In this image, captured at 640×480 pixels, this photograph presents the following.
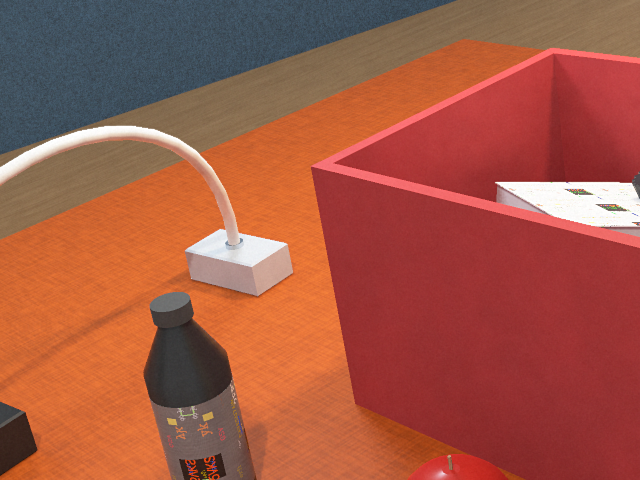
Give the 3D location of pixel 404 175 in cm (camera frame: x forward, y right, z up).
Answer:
(100.3, 7.0, 5.3)

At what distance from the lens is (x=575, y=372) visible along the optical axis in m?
0.818

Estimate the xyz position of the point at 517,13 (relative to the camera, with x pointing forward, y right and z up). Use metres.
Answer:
(4.862, 0.788, 0.904)

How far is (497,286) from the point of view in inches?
33.12

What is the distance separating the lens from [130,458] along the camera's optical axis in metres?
1.021

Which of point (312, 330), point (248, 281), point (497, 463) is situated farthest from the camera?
point (248, 281)

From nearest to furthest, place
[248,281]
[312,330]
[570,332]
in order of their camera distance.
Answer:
[570,332] → [312,330] → [248,281]

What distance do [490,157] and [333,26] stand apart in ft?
12.903

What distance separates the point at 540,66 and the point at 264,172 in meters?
0.555

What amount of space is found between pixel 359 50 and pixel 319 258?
11.637 feet

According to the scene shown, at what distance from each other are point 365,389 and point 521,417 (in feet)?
0.574

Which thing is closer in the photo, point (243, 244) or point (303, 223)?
point (243, 244)

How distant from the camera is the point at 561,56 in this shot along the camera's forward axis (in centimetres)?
109.4

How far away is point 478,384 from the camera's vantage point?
0.901m

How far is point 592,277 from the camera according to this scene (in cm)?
77.0

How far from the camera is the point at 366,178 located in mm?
905

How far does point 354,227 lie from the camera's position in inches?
36.90

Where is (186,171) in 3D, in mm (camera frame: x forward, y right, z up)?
(1625, -178, 91)

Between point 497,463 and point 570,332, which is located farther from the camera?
point 497,463

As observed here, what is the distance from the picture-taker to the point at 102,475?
1.006 m

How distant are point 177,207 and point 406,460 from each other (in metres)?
0.649

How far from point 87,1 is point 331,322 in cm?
342.6
